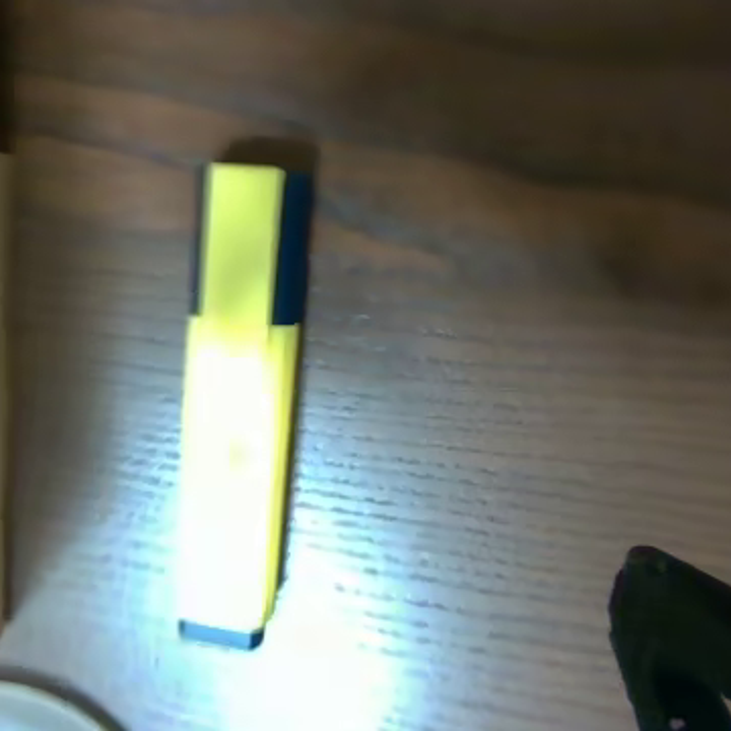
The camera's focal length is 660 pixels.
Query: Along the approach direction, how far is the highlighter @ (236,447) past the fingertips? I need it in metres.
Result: It's 0.057 metres.
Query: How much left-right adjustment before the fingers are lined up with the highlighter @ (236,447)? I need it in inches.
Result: For the highlighter @ (236,447): 0.5 inches left.
